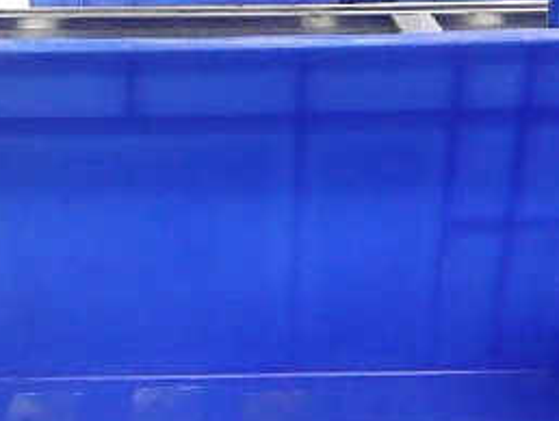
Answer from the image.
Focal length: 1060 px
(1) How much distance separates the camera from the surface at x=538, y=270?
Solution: About 462 mm.
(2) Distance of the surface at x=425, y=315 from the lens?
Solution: About 469 mm.
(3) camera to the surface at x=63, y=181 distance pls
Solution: About 434 mm.
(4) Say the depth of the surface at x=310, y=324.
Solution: About 468 mm.
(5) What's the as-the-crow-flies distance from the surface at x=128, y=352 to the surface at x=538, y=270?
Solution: About 182 mm.
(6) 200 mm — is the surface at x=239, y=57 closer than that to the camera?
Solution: No.
